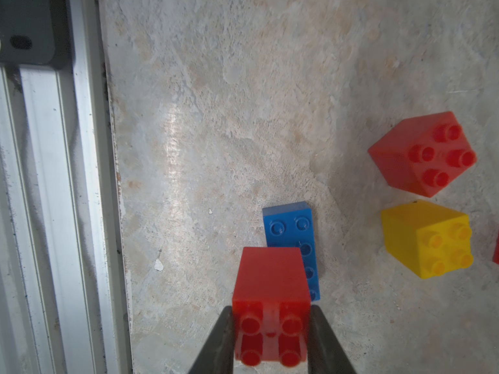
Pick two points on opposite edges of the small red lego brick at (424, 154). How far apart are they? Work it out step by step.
Physical size ~ 4.8 cm
Edges: (403, 120), (444, 186)
Size in the image = sqrt((444 - 403)**2 + (186 - 120)**2) = 78 px
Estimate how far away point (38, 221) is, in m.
0.151
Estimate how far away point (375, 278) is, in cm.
17.5
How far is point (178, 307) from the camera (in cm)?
17.1
